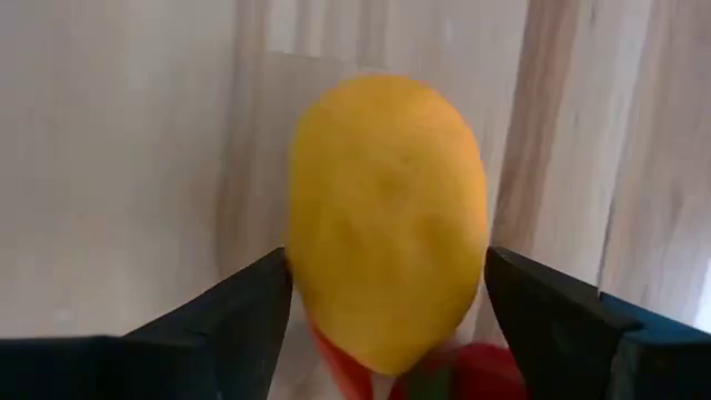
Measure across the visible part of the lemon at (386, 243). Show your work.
True size ≈ 7.9 cm
Endpoints: (386, 75), (386, 375)
Apparent size = 375 - 75 = 300 px
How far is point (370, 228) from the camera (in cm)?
8.6
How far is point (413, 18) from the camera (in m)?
0.122
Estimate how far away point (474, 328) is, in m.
0.134
